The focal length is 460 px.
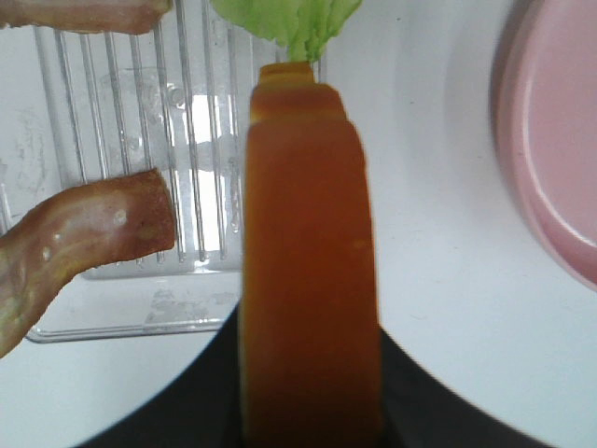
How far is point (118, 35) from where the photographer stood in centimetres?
21.2

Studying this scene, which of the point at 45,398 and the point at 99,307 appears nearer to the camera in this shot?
the point at 99,307

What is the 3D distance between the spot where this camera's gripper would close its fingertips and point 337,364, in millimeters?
61

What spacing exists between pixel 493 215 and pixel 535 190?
24 millimetres

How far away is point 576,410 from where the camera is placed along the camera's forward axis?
294 mm

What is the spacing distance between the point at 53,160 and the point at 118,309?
0.079 m

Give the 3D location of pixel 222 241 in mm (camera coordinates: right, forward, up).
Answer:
(-40, 245, -20)

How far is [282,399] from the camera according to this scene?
60mm

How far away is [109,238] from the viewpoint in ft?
0.770

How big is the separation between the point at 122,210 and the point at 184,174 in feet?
0.117

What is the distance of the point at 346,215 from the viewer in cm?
6.1

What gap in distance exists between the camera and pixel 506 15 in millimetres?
221

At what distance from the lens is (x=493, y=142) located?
0.788 ft

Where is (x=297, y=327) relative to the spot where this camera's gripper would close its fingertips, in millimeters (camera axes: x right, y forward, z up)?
(0, -61, 16)

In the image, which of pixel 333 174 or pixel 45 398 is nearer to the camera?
pixel 333 174

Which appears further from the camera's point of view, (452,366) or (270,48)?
(452,366)

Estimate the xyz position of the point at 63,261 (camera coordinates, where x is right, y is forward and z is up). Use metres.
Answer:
(-0.112, 0.224, -0.028)

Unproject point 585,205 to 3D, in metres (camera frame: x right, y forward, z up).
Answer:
(0.154, 0.248, -0.001)

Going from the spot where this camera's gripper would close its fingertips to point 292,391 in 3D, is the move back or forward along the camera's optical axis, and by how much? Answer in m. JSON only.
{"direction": "back", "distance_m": 0.061}

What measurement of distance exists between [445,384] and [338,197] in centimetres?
26.0

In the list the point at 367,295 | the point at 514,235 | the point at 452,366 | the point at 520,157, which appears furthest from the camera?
the point at 452,366

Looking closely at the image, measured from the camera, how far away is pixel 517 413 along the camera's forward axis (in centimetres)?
29.1

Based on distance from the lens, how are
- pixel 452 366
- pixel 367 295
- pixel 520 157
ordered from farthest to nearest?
pixel 452 366, pixel 520 157, pixel 367 295

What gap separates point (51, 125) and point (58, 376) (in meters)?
0.140

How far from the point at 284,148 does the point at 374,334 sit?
28 mm

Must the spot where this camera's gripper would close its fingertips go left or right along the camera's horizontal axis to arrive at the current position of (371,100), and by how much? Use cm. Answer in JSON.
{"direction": "right", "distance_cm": 3.7}

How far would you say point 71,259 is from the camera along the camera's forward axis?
22.8 centimetres
